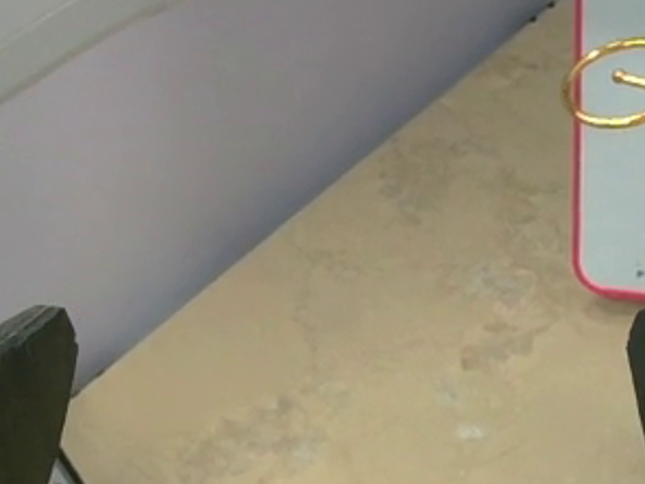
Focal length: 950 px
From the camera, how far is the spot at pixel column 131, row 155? About 86.8 cm from the camera.
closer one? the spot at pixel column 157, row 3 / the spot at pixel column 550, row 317 The spot at pixel column 157, row 3, I think.
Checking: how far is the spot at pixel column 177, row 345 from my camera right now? Depth: 89.0 cm.
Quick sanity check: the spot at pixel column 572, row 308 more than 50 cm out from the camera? yes
